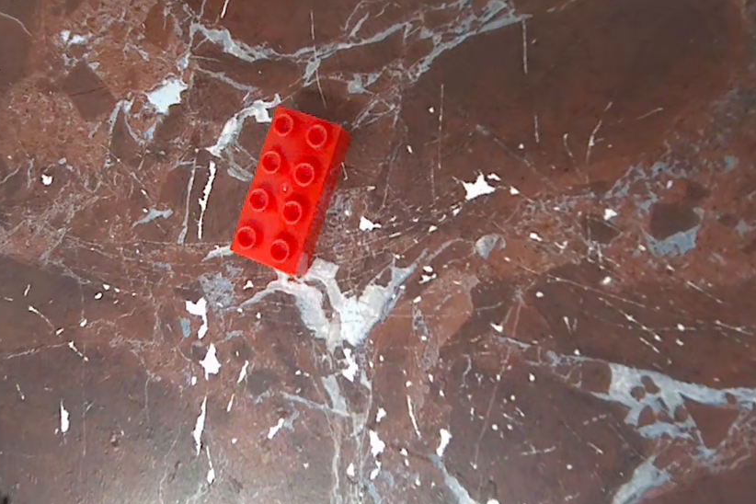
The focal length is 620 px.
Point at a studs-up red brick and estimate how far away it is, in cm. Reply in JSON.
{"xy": [303, 150], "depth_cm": 27.0}
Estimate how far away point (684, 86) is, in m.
0.25
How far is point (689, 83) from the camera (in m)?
0.25
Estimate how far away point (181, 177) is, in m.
0.30
